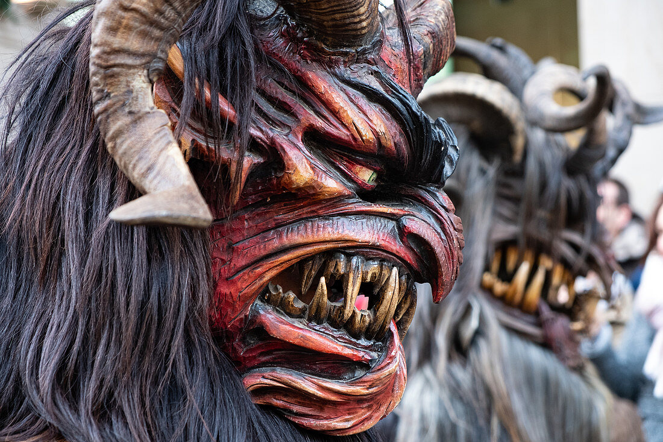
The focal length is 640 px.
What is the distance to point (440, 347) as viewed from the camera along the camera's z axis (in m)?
2.02

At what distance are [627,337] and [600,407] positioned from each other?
2.05ft

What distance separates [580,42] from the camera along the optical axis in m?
4.56

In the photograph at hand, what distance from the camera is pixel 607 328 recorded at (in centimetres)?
299

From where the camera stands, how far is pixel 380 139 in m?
0.84

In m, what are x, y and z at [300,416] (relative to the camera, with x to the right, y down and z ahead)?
(-0.04, 0.26, 0.86)

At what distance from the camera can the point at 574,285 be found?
7.82 feet

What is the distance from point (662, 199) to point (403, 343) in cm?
144

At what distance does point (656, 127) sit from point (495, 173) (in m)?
2.72

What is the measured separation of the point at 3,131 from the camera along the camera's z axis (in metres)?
0.90

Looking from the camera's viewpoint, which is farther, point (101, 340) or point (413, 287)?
point (413, 287)

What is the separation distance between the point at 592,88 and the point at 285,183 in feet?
6.44

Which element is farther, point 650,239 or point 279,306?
point 650,239

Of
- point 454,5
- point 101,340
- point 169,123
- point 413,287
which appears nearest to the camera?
point 169,123

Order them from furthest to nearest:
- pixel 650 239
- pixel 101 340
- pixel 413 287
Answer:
pixel 650 239, pixel 413 287, pixel 101 340

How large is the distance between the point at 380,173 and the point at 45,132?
444 millimetres

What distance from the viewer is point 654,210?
2787 mm

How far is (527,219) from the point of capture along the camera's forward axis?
2268 millimetres

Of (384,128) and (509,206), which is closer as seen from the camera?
(384,128)

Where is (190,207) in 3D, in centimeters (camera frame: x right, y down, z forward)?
(-12, -1, 57)

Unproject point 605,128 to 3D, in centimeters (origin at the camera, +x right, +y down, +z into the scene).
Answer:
(102, -35, 240)

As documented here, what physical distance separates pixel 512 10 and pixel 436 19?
15.0 ft

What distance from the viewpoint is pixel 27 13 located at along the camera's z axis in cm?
117
